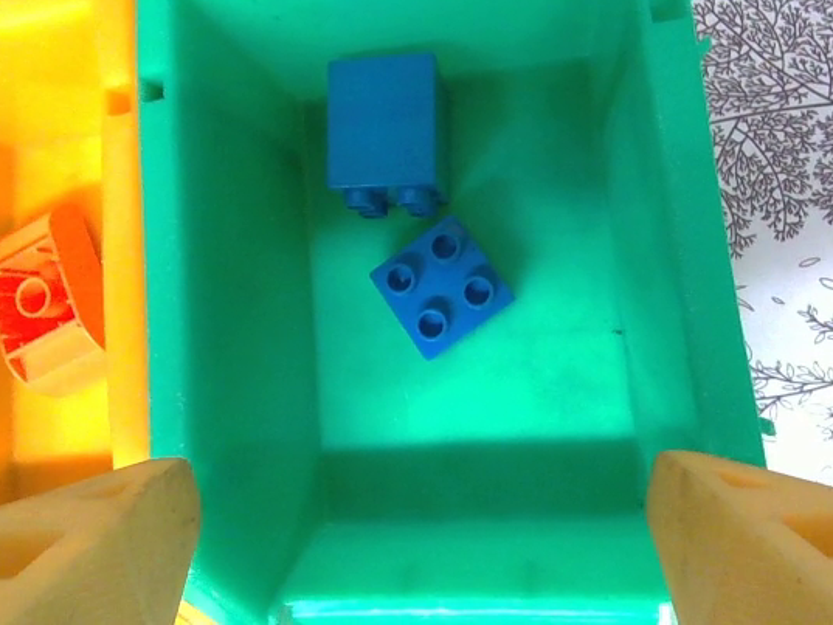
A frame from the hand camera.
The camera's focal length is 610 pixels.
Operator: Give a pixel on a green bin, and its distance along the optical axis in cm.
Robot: (225,269), 15 cm
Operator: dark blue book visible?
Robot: no
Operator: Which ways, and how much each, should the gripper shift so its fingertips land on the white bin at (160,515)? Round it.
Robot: not found
